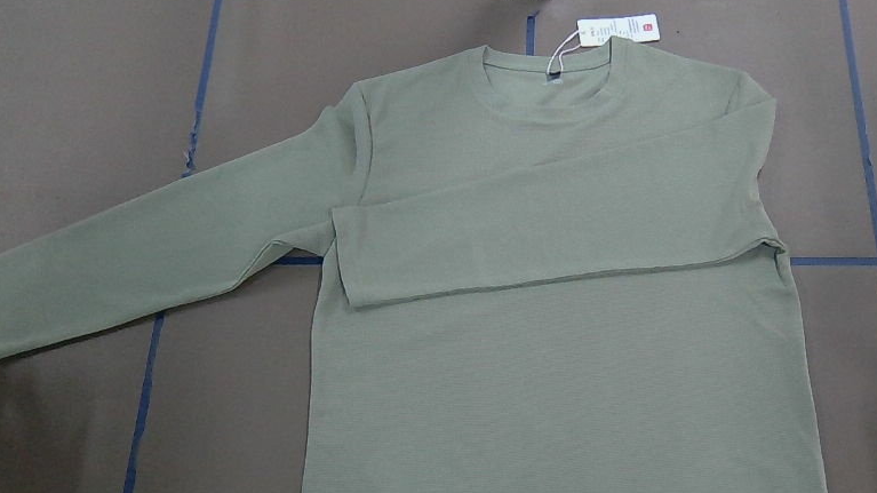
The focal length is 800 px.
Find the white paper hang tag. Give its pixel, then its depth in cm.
(639, 26), 101.8 cm
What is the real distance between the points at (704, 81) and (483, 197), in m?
0.316
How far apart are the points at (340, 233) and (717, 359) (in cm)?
43.8
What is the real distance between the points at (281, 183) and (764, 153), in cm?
56.4
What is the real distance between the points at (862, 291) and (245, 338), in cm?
68.0
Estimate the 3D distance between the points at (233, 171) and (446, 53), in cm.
29.9
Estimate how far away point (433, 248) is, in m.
0.897
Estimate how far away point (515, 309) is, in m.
0.878
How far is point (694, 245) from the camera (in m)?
0.902
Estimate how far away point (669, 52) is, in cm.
100.6
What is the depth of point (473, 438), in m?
0.827
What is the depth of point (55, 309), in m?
0.869
